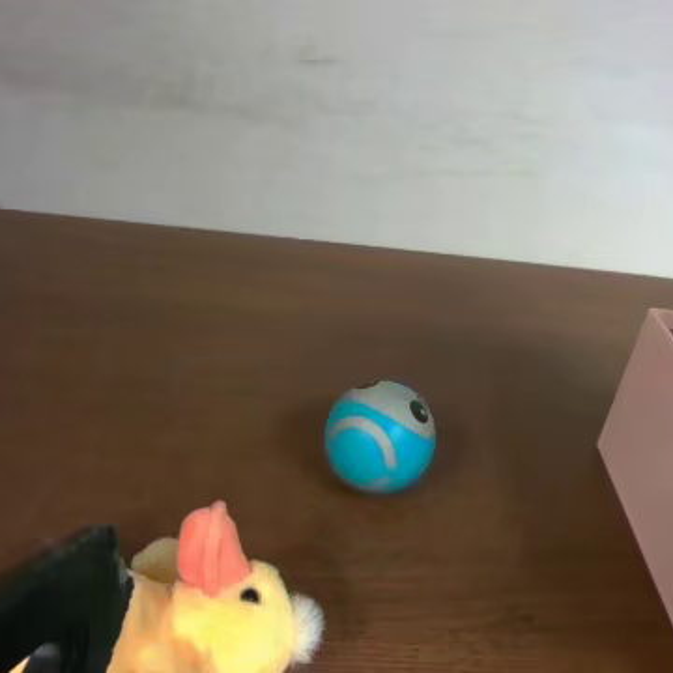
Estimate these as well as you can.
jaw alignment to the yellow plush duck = Left 69 mm, down 106 mm
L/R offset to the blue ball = Left 21 mm
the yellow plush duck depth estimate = 207 mm
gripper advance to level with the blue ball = 174 mm
